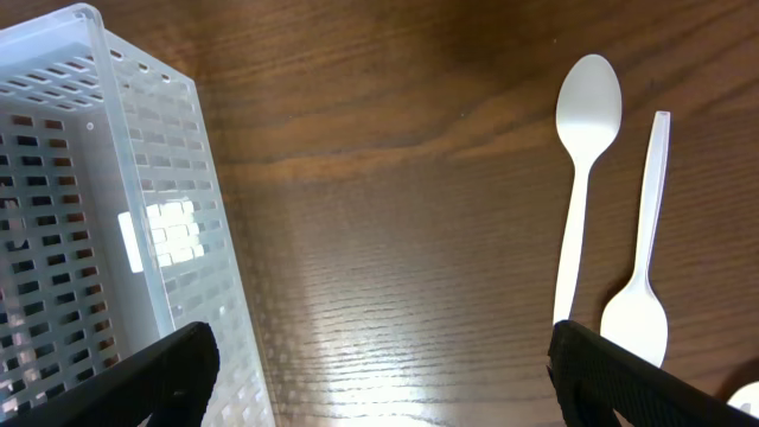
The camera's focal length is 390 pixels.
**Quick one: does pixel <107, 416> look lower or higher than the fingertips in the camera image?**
Pixel <107, 416> is lower in the camera image.

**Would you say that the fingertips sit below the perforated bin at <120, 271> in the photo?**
Yes.

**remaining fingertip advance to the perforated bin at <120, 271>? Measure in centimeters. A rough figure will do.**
17 centimeters along the approach axis.

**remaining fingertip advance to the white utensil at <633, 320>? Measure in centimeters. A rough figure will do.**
11 centimeters along the approach axis.

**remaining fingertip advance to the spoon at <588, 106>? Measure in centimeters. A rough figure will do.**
16 centimeters along the approach axis.

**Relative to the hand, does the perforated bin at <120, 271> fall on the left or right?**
I'm going with left.

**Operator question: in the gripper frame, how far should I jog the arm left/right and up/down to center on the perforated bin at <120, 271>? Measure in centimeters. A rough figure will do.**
Move the gripper 19 centimeters left and 9 centimeters down.

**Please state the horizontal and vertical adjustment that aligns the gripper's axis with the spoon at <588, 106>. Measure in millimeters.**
In the end effector's frame, pointing the fingers straight at the spoon at <588, 106> calls for a shift of 127 millimeters right and 34 millimeters up.

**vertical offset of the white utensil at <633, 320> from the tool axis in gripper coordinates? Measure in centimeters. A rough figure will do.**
The up/down move of the end effector in its own frame that lines it up with the white utensil at <633, 320> is 9 centimeters down.

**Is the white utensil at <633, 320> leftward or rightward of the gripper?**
Right, that's it.

